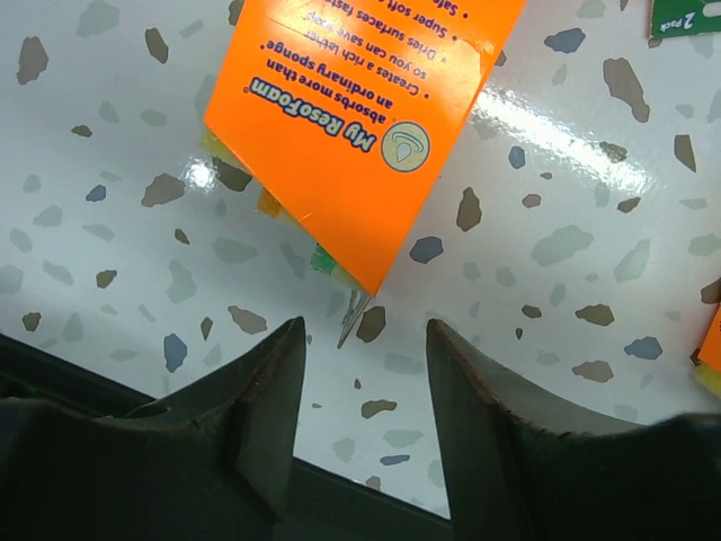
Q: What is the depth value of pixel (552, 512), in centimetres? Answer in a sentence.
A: The distance from the camera to pixel (552, 512) is 5.6 cm.
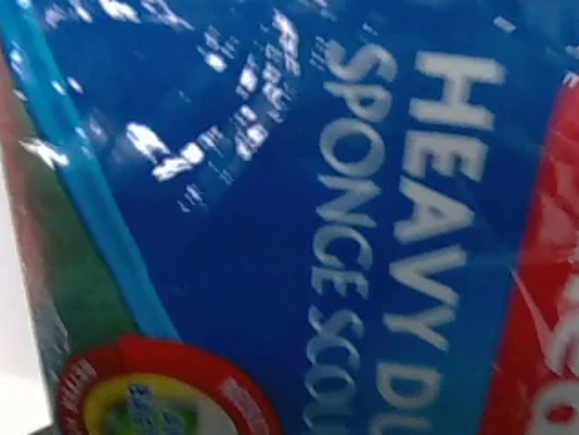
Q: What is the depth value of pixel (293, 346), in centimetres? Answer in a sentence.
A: The distance from the camera to pixel (293, 346) is 6.7 cm.
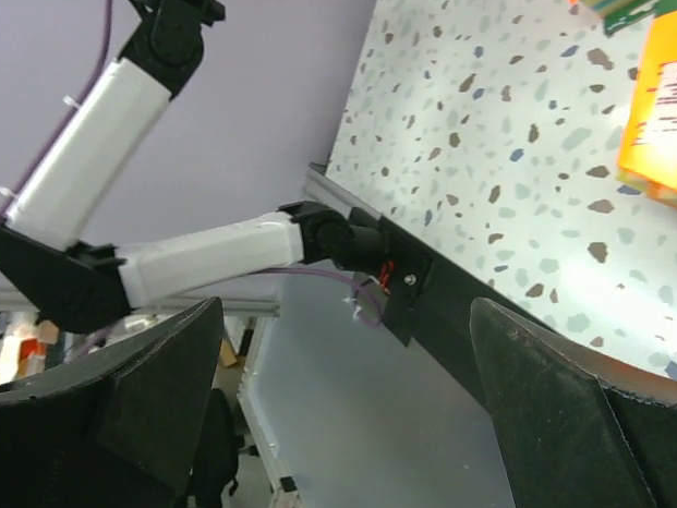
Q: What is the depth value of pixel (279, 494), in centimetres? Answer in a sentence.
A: The distance from the camera to pixel (279, 494) is 75.2 cm.
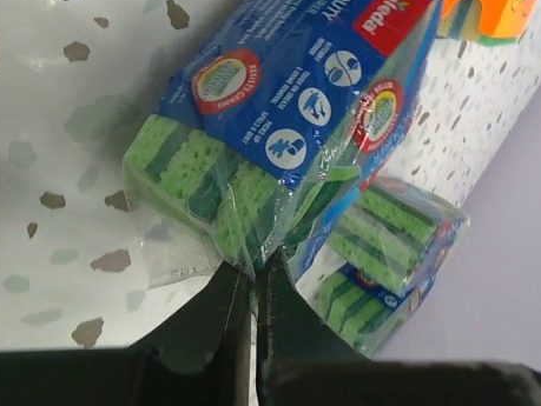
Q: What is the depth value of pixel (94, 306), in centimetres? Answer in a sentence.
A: The distance from the camera to pixel (94, 306) is 20.7 cm.
